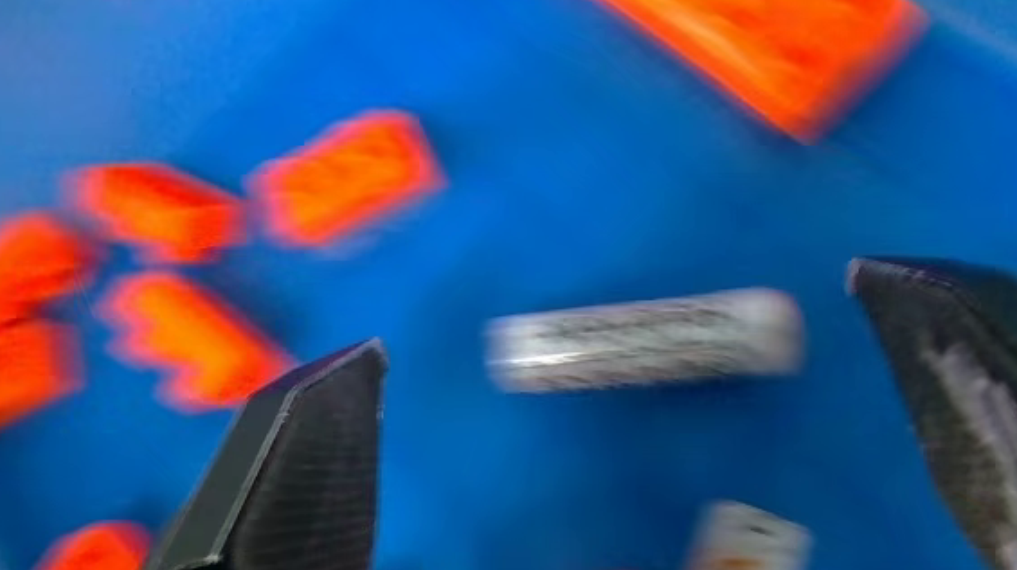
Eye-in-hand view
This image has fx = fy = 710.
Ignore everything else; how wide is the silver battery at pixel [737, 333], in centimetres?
1.3 centimetres.
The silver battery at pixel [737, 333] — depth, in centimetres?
11.5 centimetres.
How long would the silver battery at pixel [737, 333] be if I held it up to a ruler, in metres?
0.056 metres.
